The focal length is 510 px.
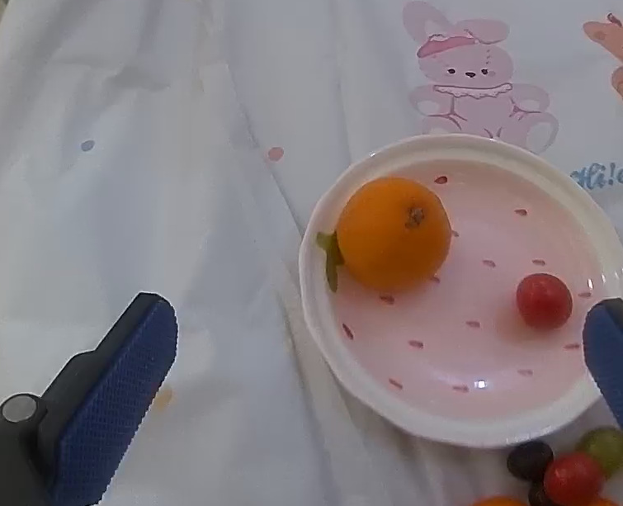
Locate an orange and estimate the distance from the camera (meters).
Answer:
(392, 234), 0.258 meters

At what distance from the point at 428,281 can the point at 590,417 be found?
129 millimetres

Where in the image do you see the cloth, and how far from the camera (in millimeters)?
(294, 1), 388 millimeters

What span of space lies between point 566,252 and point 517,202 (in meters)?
0.047

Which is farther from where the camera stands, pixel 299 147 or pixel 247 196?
pixel 299 147

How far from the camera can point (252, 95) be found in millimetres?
349

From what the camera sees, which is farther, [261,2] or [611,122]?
[261,2]

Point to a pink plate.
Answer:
(540, 396)

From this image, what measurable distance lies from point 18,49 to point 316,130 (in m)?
0.235

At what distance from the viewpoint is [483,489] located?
0.239 metres

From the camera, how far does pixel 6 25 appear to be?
0.306 metres

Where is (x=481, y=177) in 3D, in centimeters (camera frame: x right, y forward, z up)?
(11.3, 32.2, 4.8)

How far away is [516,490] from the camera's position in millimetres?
238

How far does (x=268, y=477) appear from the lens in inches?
9.24

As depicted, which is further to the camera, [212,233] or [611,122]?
[611,122]

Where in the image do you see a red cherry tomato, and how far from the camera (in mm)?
[544, 301], 266 mm

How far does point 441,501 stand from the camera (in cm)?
23.6

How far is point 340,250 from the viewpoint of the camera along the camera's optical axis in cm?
27.9

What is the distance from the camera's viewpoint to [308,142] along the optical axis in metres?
0.336

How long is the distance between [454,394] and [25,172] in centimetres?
30.4

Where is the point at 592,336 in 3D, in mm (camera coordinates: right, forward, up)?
(63, 103, -21)
